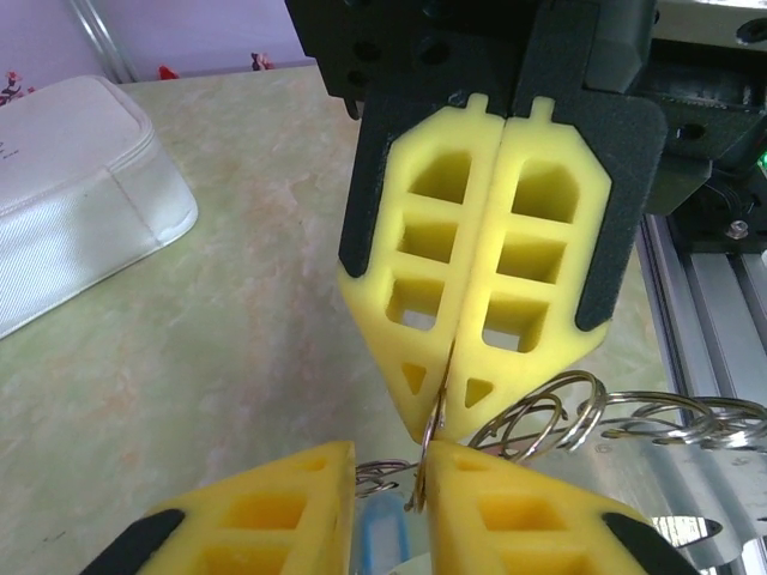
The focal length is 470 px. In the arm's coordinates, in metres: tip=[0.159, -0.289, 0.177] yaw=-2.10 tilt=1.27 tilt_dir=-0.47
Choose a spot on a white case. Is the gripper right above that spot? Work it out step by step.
White case: pixel (94, 197)
Spot straight below the gripper: (388, 434)
Error right in the picture ~ -0.254 m
Error up in the picture ~ 0.256 m
Picture right, in the arm's axes = (cos(yaw), sin(yaw)) = (cos(-2.10), sin(-2.10)) = (-0.505, -0.863)
Picture up, in the arm's axes = (-sin(yaw), cos(yaw)) = (0.863, -0.505)
Move = error right * picture right + error up * picture up = -0.254 * (-0.505, -0.863) + 0.256 * (0.863, -0.505) = (0.349, 0.090) m
Target = tip + move = (0.159, -0.289) + (0.349, 0.090) = (0.508, -0.199) m
Distance to move = sqrt(0.349**2 + 0.090**2) = 0.360 m
Lined up (within 0.02 m)? 0.360 >= 0.02, so no
